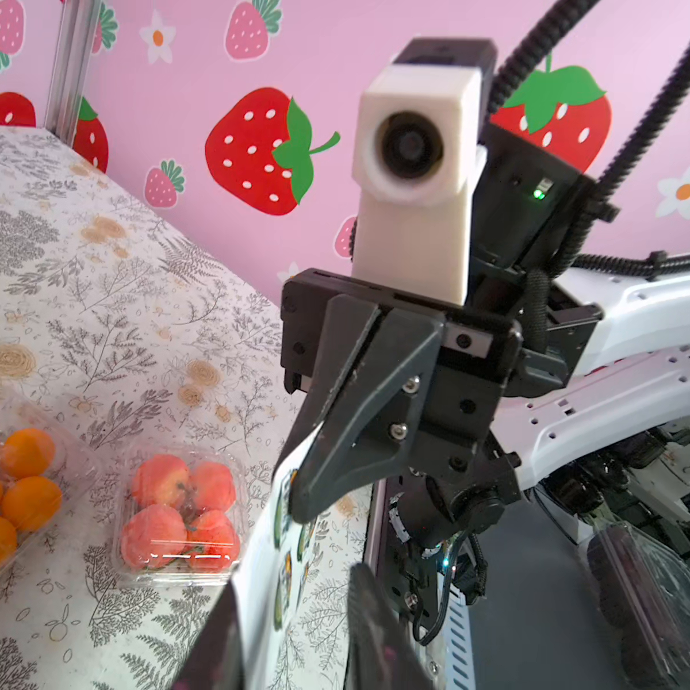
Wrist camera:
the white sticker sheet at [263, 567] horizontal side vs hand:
left
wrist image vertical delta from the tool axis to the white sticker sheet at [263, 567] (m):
0.006 up
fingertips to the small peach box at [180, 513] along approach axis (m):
0.140
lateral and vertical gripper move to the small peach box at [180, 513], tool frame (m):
0.092 to the left / 0.133 down
